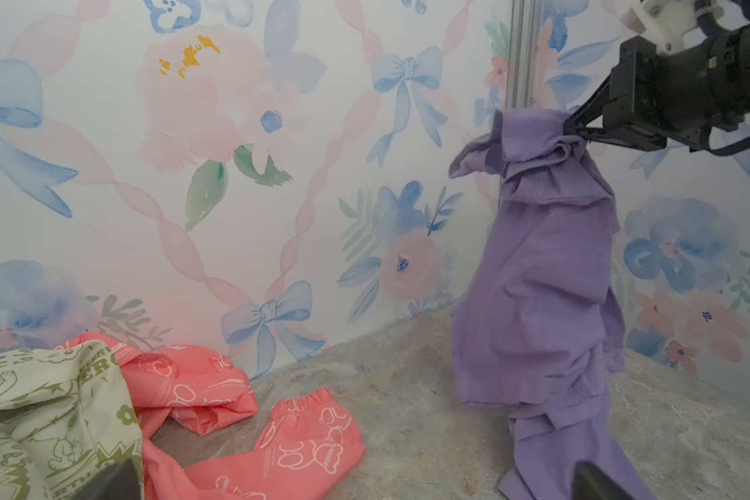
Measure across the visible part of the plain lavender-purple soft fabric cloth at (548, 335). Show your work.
Actual size ≈ 17.7 cm
Opposite edges: (454, 350), (623, 324)
Size in the image = √((623 - 454)² + (350 - 324)²) = 171 px
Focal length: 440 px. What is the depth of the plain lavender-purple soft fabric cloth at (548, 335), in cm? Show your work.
Depth = focal length × actual size / size in the image = 440 × 17.7 / 171 = 45.5 cm
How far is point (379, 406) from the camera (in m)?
0.566
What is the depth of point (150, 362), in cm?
52.2
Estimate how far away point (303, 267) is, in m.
0.664
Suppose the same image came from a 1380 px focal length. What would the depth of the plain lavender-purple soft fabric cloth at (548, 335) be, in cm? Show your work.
Depth = focal length × actual size / size in the image = 1380 × 17.7 / 171 = 142.8 cm
